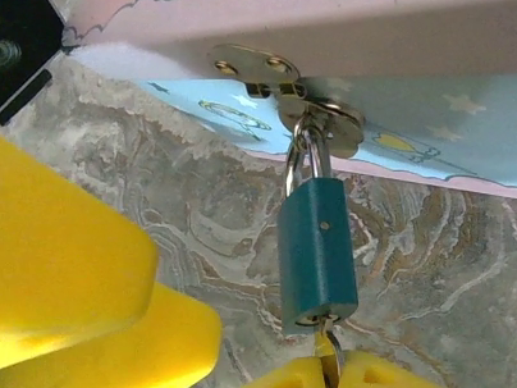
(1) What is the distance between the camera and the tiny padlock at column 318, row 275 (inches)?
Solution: The tiny padlock at column 318, row 275 sits about 3.4 in away.
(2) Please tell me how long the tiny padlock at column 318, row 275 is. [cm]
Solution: Estimated 4.0 cm.
